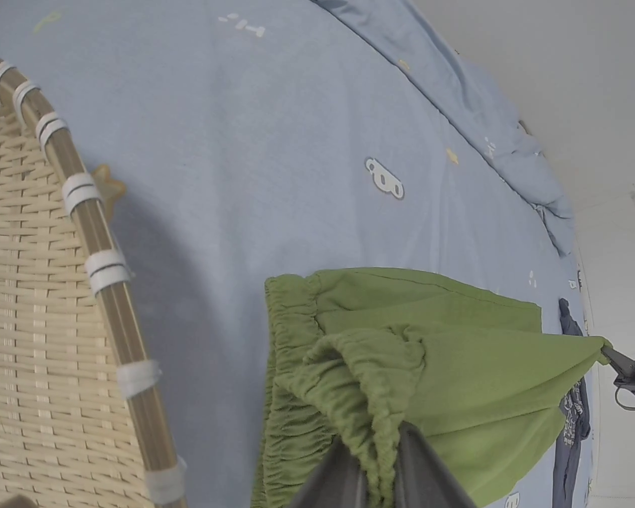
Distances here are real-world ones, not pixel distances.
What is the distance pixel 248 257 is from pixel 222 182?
5.3cm

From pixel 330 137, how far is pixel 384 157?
2.67 inches

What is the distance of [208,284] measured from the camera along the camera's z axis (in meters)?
0.145

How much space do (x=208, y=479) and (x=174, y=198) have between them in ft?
0.513

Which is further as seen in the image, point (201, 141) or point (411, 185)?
point (411, 185)

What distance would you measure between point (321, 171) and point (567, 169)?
70.26 inches

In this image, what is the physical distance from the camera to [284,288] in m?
0.151

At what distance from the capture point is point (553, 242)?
24.76 inches

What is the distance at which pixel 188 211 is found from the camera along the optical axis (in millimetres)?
153

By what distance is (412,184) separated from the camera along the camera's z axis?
27.6 centimetres

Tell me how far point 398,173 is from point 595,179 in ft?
5.109

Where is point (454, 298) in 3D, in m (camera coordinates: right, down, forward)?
(0.129, 0.040, 0.220)

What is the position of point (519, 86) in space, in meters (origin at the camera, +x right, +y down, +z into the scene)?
(1.006, -0.970, 1.012)

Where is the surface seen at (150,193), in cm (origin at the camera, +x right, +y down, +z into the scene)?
(-9.9, -3.8, 14.6)

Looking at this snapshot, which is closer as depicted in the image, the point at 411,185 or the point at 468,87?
the point at 411,185

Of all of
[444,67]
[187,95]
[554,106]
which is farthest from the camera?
[554,106]

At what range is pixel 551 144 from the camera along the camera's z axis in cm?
115.5

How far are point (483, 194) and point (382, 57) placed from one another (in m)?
0.287

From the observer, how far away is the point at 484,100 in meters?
0.442

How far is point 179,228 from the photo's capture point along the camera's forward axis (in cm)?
14.8

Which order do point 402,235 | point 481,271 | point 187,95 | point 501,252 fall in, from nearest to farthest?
point 187,95, point 402,235, point 481,271, point 501,252

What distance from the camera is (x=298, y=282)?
155 millimetres

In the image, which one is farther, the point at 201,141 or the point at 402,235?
the point at 402,235
